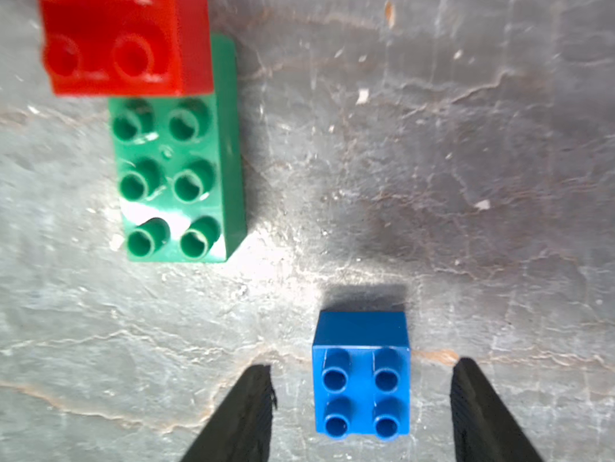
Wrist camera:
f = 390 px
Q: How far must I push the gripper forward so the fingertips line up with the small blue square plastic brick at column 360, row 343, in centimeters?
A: 2.7 cm
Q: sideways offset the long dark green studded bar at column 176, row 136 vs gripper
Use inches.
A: 2.0 in left
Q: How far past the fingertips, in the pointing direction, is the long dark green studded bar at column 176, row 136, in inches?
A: 1.5 in
